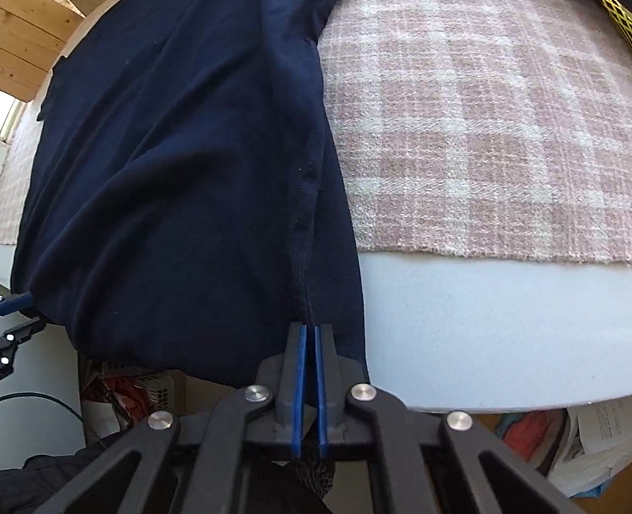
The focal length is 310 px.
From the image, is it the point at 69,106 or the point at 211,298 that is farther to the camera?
the point at 69,106

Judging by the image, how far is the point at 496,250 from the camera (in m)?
0.157

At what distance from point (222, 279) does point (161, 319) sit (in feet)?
0.189

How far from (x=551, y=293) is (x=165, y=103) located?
32.8cm

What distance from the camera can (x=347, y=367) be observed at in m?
0.103

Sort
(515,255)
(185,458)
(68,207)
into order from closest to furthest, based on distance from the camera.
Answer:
(185,458)
(515,255)
(68,207)

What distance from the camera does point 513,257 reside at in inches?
6.05

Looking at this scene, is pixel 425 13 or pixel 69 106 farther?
pixel 69 106

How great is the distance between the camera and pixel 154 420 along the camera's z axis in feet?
0.223

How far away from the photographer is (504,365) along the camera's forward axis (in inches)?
5.69

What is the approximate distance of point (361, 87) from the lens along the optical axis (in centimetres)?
20.2

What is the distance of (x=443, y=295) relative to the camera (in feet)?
0.535

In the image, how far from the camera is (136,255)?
0.689 feet

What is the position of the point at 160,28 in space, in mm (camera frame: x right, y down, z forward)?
(-194, -288, 276)

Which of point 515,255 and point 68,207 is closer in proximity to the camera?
point 515,255

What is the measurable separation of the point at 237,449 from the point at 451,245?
0.152 m

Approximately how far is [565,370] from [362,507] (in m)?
1.125

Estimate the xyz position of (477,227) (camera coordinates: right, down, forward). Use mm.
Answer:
(94, -17, 164)

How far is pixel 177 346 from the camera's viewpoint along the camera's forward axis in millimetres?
190

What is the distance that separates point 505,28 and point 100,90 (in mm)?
454

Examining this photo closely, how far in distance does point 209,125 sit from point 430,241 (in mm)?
174

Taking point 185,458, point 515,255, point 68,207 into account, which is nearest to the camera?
point 185,458

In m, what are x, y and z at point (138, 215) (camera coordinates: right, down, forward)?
(-0.135, -0.031, 0.209)
